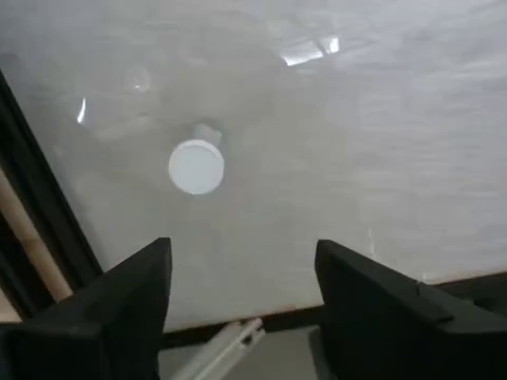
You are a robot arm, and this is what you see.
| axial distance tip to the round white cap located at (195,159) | 6.7cm. |
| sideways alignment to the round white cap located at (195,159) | Left 1.9cm. |
